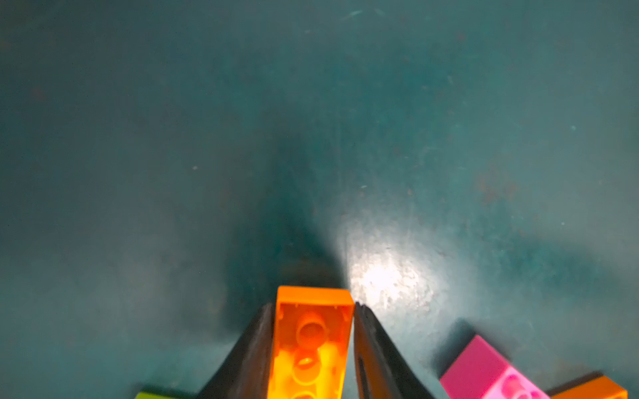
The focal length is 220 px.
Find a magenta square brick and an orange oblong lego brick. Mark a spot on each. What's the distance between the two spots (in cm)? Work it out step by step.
Magenta square brick: pixel (480, 376), depth ≈ 10.2 cm
Orange oblong lego brick: pixel (314, 312), depth ≈ 8.3 cm
Offset across the image ≈ 8.5 cm
Depth offset = 10.2 - 8.3 = 1.9 cm
Straight-line distance = √(offset across the image² + depth offset²) = √(8.5² + 1.9²) = 8.7 cm
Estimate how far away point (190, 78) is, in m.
0.083
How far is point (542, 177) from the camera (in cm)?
10.5
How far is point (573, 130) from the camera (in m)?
0.103
